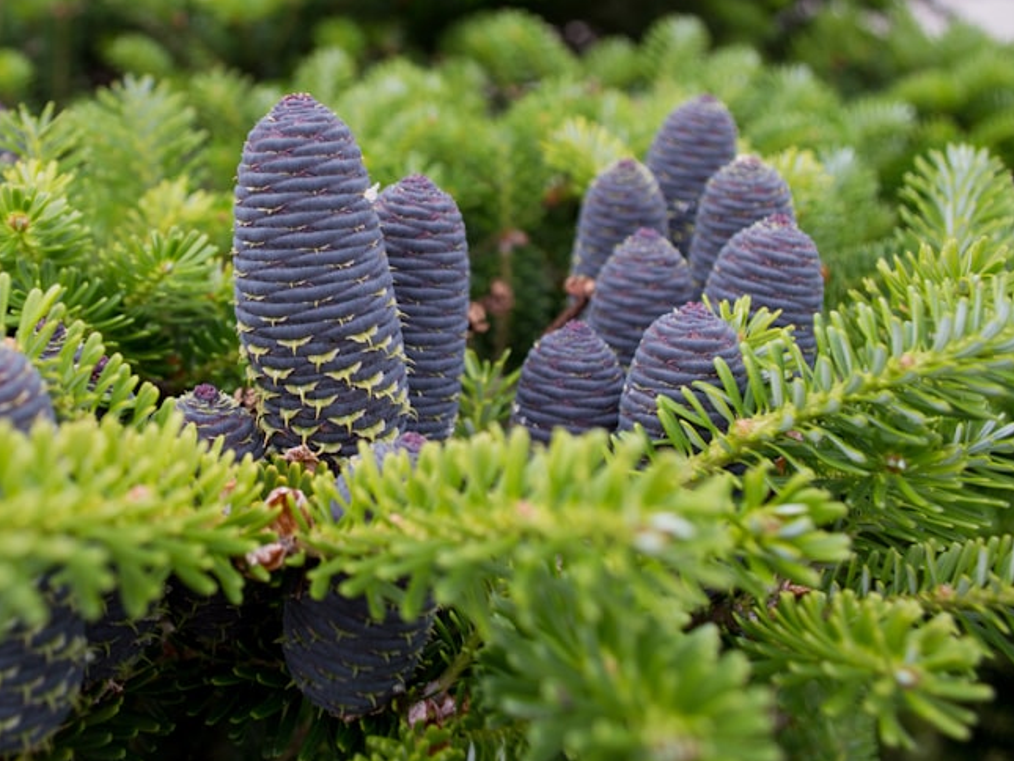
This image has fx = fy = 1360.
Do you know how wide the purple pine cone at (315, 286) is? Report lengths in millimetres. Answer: 27 millimetres
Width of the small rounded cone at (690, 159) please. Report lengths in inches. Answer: 0.7 inches
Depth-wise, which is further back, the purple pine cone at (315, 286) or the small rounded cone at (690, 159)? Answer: the small rounded cone
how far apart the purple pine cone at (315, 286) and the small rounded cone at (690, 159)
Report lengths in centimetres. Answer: 14.5 centimetres
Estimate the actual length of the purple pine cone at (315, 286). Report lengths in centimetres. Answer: 6.2 centimetres
